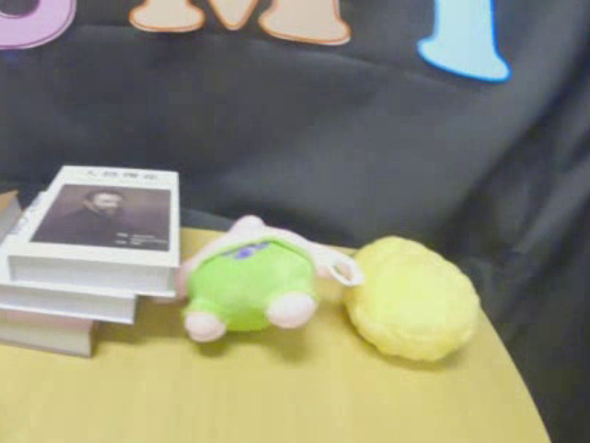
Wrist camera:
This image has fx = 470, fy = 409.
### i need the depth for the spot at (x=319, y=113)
80.6 cm.

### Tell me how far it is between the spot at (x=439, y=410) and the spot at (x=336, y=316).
18.6 cm.

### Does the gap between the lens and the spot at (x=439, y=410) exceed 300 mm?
Yes.

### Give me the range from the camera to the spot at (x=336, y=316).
58.4 cm.

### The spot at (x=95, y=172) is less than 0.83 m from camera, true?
Yes.

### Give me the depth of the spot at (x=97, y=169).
65.4 cm.

